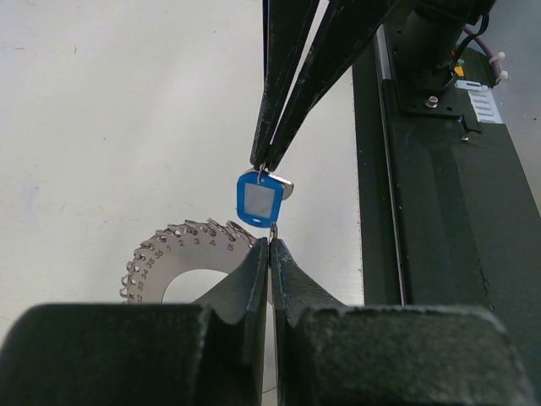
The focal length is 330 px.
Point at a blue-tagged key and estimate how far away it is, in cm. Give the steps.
Pixel: (262, 190)
Opposite edges: (236, 186), (280, 208)
Size in pixels = sqrt((280 - 236)^2 + (208 - 186)^2) = 49 px
Physical size ≈ 2.3 cm
Distance from the camera = focal length * physical size / size in pixels = 330 * 2.3 / 49 = 15.5 cm
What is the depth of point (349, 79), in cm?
39.6
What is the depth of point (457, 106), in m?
0.371
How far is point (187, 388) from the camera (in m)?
0.029
